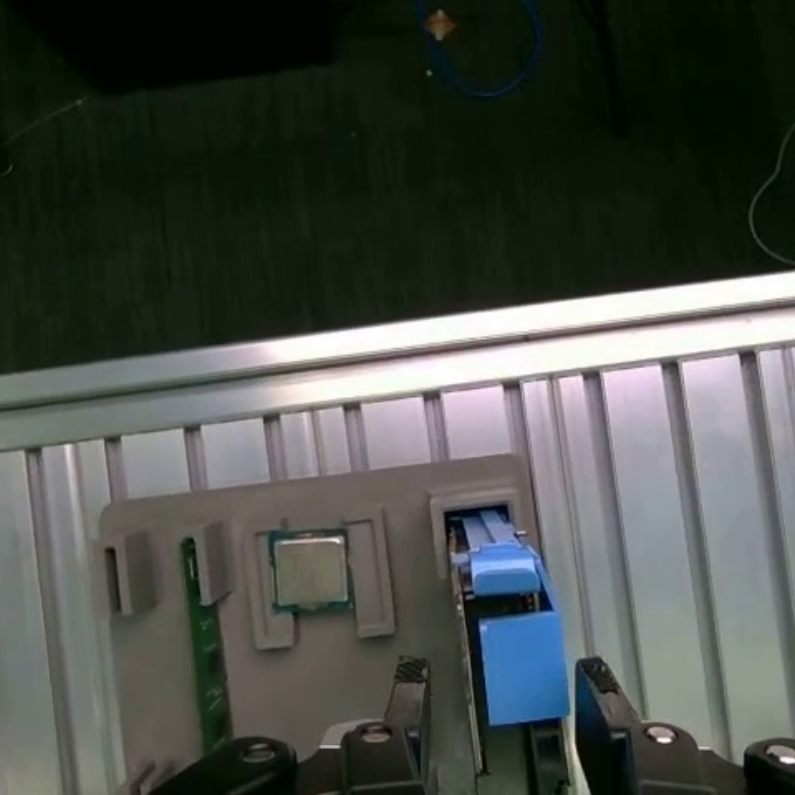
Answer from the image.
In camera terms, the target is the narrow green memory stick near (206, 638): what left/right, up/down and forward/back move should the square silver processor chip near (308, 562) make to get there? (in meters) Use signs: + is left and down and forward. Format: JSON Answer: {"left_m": 0.045, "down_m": 0.033, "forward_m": -0.005}
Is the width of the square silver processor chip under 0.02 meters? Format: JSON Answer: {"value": false}
